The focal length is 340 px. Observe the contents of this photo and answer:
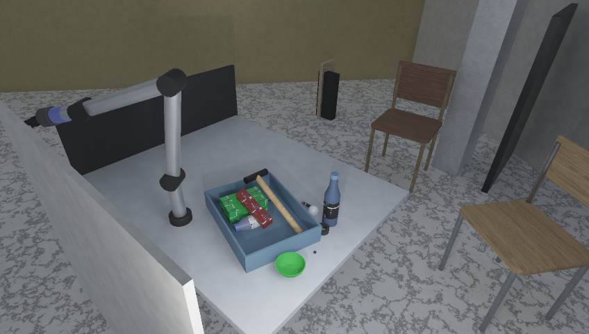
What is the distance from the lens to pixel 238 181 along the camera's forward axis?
56.19 inches

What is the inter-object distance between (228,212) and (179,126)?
0.38 metres

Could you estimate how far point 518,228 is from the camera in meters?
1.63

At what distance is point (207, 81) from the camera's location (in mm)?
1896

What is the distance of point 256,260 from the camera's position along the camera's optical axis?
44.08 inches

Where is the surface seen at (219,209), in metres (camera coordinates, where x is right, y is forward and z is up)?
(-0.305, 1.384, -0.174)

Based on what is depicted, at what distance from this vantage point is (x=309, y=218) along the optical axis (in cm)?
127.2

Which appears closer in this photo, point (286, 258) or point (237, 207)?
point (286, 258)

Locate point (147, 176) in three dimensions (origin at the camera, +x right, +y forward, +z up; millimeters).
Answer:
(-681, 1572, -43)

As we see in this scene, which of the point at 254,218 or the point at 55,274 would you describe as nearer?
the point at 254,218

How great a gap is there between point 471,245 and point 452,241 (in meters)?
0.42

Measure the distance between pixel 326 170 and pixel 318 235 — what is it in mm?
487

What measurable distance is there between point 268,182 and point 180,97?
602mm

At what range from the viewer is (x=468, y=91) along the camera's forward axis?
249.1 centimetres

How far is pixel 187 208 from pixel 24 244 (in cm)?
145.5

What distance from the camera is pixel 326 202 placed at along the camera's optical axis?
1.27m

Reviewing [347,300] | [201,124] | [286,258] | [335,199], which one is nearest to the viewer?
[286,258]

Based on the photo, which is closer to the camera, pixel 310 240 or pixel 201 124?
pixel 310 240

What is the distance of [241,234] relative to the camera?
4.162 ft

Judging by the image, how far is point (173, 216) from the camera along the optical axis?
1.29m

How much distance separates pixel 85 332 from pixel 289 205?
3.874 ft

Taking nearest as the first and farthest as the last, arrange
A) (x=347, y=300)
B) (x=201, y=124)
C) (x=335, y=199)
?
(x=335, y=199) < (x=347, y=300) < (x=201, y=124)

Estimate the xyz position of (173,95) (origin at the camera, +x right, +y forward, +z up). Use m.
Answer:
(-0.359, 1.003, 0.211)
